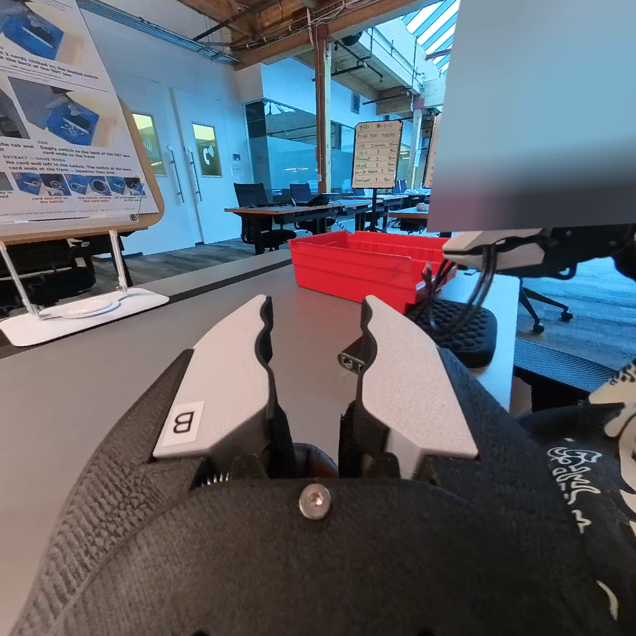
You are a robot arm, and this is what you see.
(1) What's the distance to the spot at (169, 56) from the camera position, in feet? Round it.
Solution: 13 feet
